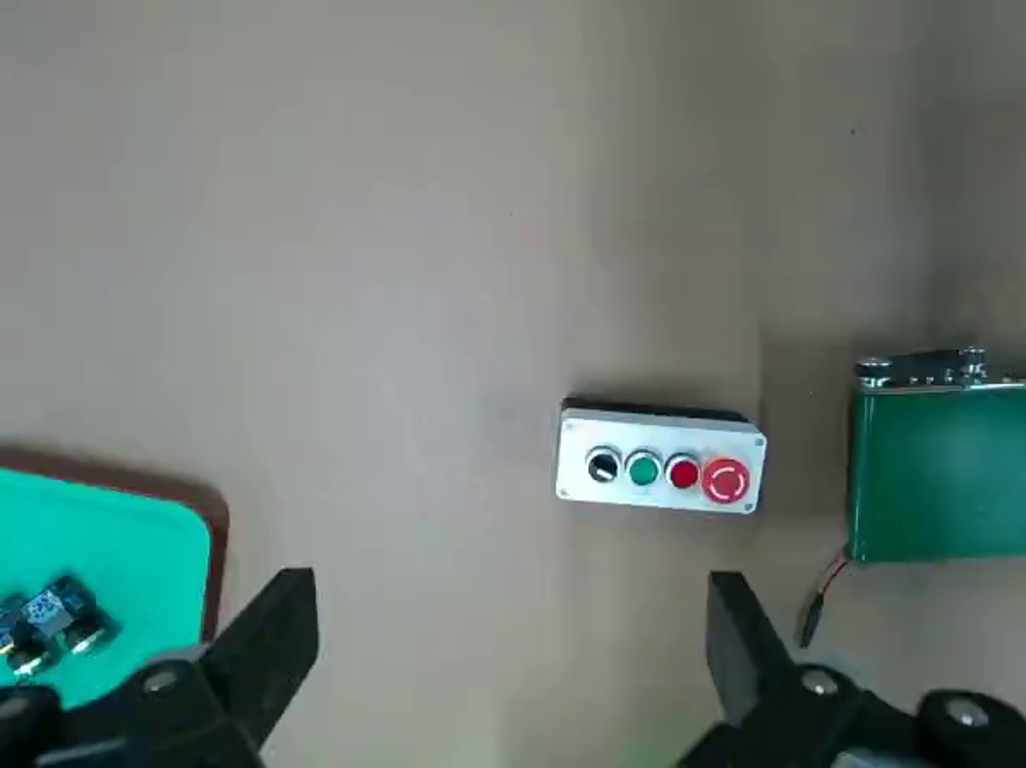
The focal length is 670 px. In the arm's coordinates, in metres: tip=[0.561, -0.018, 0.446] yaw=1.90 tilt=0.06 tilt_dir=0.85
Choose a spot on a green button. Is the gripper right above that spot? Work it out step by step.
Green button: pixel (642, 468)
Where the gripper would land: (536, 333)
Error right in the picture ≈ 0.087 m
Error up in the picture ≈ -0.102 m
Picture right, in the arm's axes = (cos(yaw), sin(yaw)) = (cos(1.90), sin(1.90)) = (-0.323, 0.946)
Picture up, in the arm's axes = (-sin(yaw), cos(yaw)) = (-0.946, -0.323)
Move = error right * picture right + error up * picture up = 0.087 * (-0.323, 0.946) + (-0.102) * (-0.946, -0.323) = (0.068, 0.115) m
Goal = tip + move = (0.561, -0.018) + (0.068, 0.115) = (0.629, 0.097) m
Length of the move = sqrt(0.068^2 + 0.115^2) = 0.134 m
Lined up (within 0.02 m)? 0.134 >= 0.02, so no
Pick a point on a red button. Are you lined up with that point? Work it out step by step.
Red button: pixel (726, 477)
Where the gripper would land: (536, 333)
Error right in the picture ≈ 0.153 m
Error up in the picture ≈ -0.107 m
Picture right, in the arm's axes = (cos(yaw), sin(yaw)) = (cos(1.90), sin(1.90)) = (-0.323, 0.946)
Picture up, in the arm's axes = (-sin(yaw), cos(yaw)) = (-0.946, -0.323)
Move = error right * picture right + error up * picture up = 0.153 * (-0.323, 0.946) + (-0.107) * (-0.946, -0.323) = (0.052, 0.179) m
Goal = tip + move = (0.561, -0.018) + (0.052, 0.179) = (0.613, 0.161) m
Length of the move = sqrt(0.052^2 + 0.179^2) = 0.186 m
Lined up (within 0.02 m)? 0.186 >= 0.02, so no
